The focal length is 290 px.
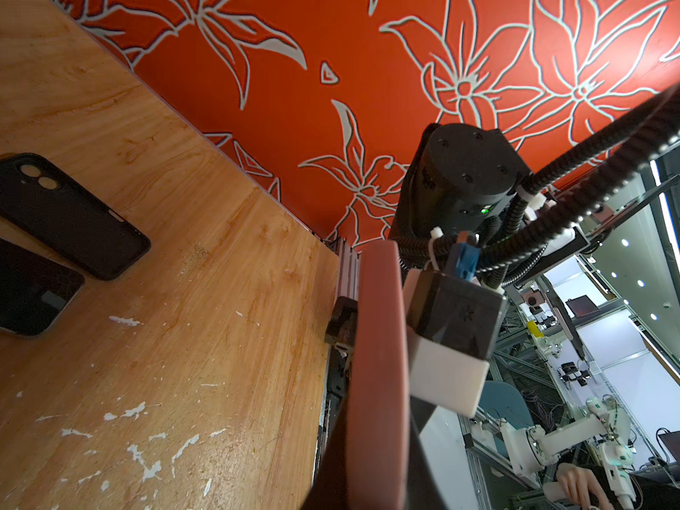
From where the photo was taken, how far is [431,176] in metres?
0.168

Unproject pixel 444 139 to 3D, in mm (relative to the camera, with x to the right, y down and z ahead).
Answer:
(67, -69, 174)

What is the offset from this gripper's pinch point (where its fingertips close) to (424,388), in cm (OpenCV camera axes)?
(2.3, -0.2, 0.8)

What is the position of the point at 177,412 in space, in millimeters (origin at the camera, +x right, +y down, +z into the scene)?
(-175, 159, 336)

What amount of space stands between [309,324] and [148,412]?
0.894ft

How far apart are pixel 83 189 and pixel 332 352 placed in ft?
1.398

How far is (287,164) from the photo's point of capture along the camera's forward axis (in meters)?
0.706

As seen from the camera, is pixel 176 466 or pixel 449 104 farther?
pixel 449 104

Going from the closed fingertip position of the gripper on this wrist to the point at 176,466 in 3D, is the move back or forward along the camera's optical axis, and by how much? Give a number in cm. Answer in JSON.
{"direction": "forward", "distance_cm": 21.9}

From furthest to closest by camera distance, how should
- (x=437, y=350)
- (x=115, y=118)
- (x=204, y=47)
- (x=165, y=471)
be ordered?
(x=204, y=47)
(x=115, y=118)
(x=165, y=471)
(x=437, y=350)

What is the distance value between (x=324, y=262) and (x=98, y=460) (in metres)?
0.477

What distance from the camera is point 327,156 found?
2.240ft

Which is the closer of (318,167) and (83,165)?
(83,165)

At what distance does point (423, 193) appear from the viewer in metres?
0.179

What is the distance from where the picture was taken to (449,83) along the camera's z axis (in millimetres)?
565

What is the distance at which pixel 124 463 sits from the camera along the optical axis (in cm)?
28.9

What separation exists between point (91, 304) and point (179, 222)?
0.160 meters

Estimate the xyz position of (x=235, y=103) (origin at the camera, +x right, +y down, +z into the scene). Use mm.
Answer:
(-222, -306, 633)

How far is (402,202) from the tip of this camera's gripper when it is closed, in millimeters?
142

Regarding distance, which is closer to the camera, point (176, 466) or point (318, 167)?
point (176, 466)

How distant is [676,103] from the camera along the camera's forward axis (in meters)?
0.078

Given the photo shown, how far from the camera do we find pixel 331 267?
70.6 centimetres

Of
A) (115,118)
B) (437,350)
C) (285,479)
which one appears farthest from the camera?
(115,118)

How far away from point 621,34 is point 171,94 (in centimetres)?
90.4

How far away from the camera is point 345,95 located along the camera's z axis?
23.62 inches

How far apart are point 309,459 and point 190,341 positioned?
0.224 m

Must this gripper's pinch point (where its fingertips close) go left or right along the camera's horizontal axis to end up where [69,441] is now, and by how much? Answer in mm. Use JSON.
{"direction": "left", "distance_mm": 237}
